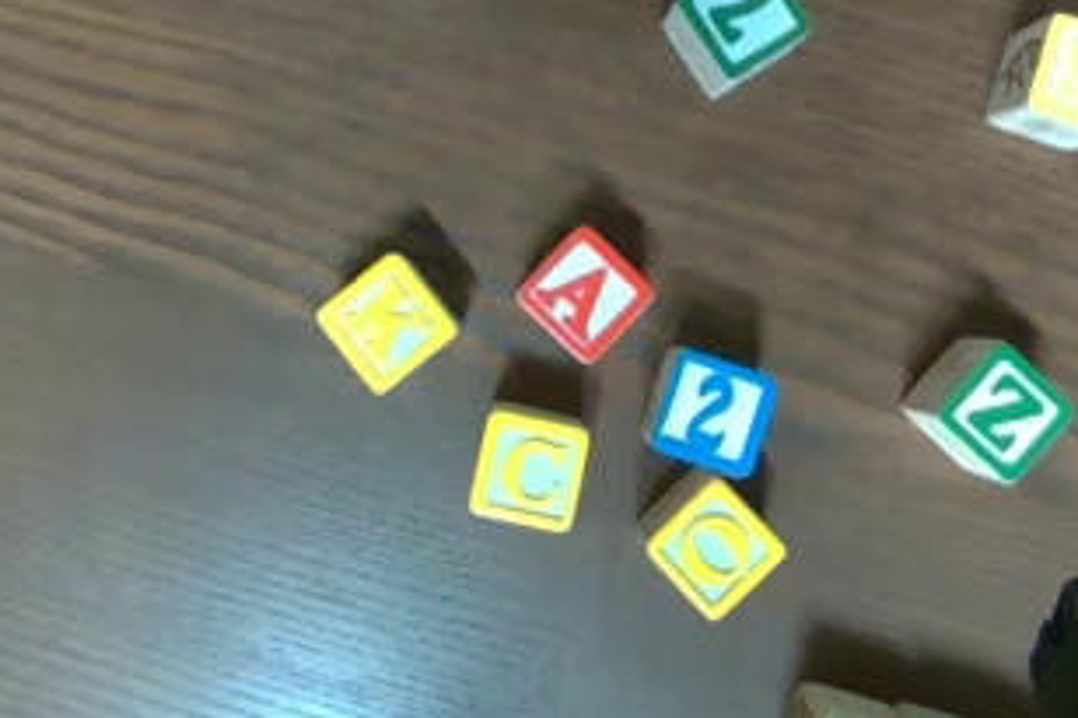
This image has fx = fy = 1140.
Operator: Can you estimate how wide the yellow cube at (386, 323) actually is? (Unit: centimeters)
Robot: 3.0 centimeters
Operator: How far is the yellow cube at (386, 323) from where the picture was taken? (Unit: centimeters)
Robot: 32.7 centimeters
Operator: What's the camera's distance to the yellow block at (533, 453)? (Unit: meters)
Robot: 0.324 meters
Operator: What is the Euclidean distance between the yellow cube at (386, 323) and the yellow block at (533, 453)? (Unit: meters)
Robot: 0.056 meters
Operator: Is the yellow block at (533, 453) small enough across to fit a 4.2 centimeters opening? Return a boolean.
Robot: true
